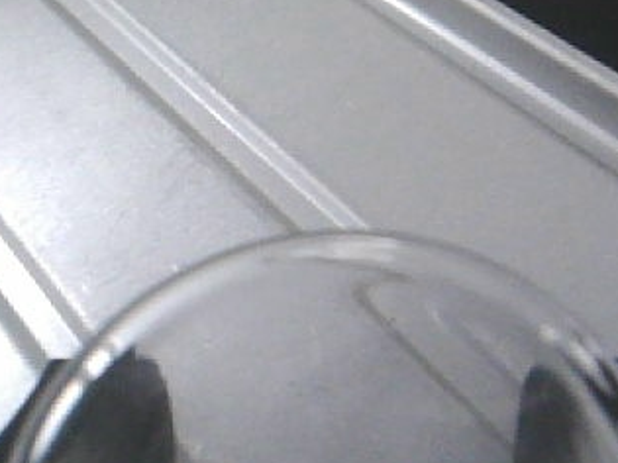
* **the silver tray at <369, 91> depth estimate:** 177 millimeters
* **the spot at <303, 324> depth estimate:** 117 millimeters
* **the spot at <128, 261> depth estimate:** 164 millimeters
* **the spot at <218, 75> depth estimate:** 188 millimeters
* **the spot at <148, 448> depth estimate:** 113 millimeters
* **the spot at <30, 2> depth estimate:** 214 millimeters
